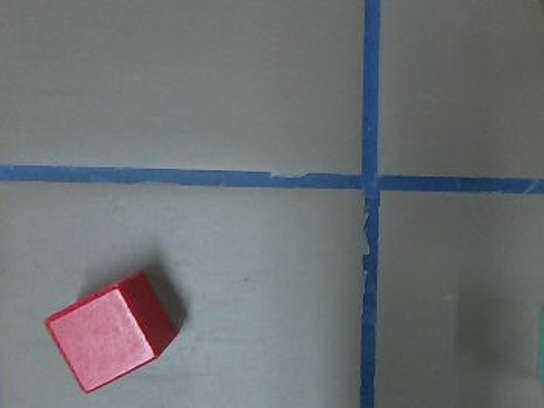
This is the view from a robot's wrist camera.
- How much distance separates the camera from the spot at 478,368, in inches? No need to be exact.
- The camera is 18 inches from the spot at 478,368.
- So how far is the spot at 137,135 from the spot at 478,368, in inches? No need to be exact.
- 10 inches
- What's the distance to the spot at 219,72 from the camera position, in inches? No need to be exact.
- Around 18 inches.
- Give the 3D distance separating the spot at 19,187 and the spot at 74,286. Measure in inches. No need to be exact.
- About 3 inches apart.
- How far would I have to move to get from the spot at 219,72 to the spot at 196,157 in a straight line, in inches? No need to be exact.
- ~2 inches
